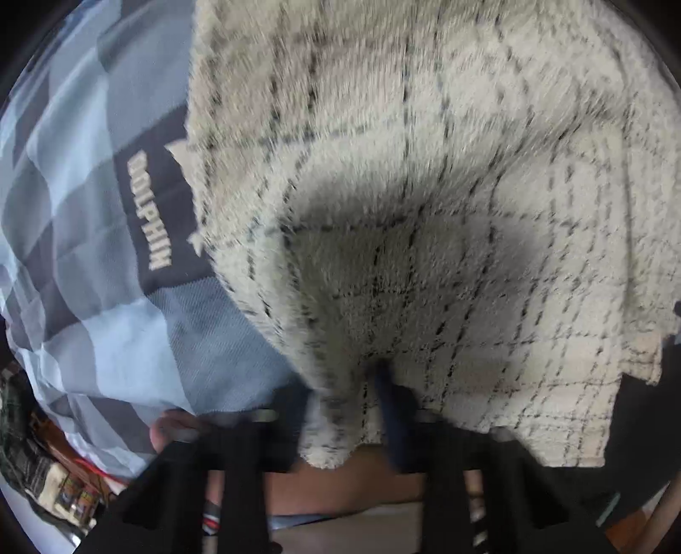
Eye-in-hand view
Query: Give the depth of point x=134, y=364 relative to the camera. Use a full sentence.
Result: The depth of point x=134, y=364 is 104mm.
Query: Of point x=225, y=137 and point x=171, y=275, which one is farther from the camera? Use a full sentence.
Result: Given point x=171, y=275 and point x=225, y=137, the farther one from the lens is point x=171, y=275.
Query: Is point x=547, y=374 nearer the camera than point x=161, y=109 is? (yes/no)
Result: no
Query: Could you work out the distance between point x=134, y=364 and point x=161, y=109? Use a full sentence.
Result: The estimated distance from point x=161, y=109 to point x=134, y=364 is 124mm.
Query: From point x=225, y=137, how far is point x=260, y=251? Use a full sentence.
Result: The vector from point x=225, y=137 to point x=260, y=251 has a length of 40mm.
